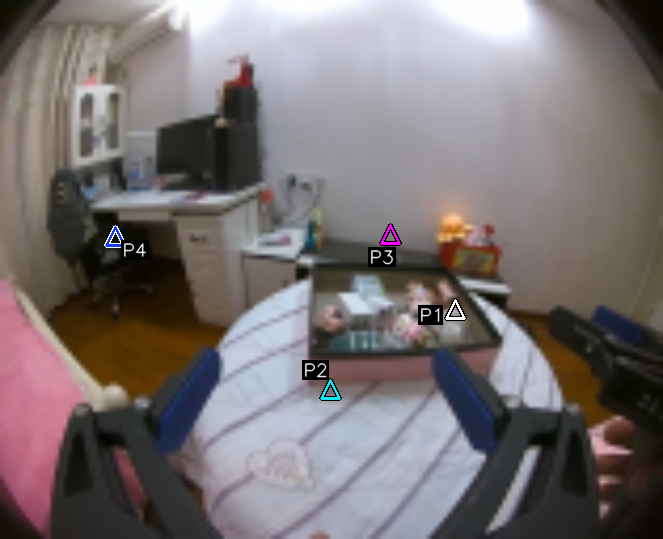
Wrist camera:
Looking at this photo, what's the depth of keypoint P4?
1279 mm
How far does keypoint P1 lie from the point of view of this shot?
368 mm
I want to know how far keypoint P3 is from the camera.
1494 mm
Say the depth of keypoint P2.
294 mm
